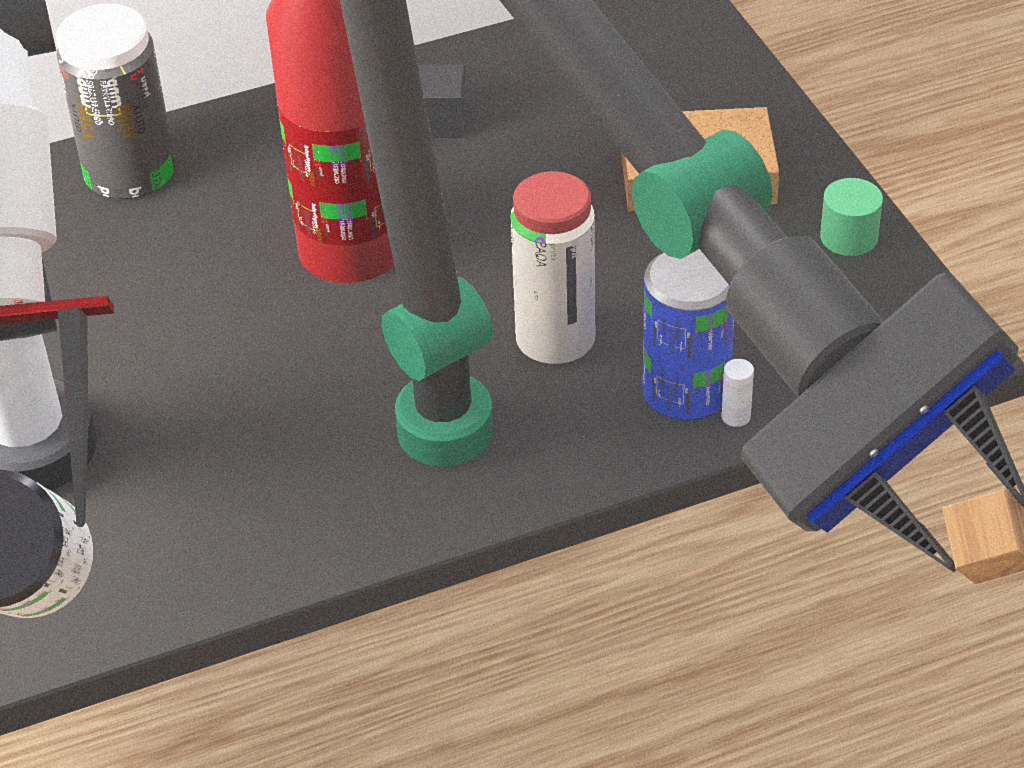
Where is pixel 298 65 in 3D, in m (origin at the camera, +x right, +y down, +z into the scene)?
(-0.157, -0.233, 1.616)

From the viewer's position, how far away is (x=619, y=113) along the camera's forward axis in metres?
1.245

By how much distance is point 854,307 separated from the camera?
1.166 meters

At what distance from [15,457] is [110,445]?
80mm

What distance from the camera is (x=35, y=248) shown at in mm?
1241

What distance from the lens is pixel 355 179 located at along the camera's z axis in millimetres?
1691

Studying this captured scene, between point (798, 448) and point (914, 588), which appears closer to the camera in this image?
point (798, 448)

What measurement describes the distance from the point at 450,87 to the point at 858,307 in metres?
0.768

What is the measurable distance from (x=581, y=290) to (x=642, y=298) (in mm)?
113

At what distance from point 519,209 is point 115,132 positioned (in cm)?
38.7

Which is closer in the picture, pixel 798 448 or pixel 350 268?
pixel 798 448

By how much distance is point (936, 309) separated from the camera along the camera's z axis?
1142 millimetres

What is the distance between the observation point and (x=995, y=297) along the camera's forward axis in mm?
2751

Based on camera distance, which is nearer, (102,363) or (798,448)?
(798,448)

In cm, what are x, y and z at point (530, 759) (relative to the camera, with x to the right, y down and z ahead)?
(1.9, 39.0, 229.0)

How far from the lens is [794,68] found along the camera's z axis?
10.128 feet

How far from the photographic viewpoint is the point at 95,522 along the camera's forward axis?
1596mm
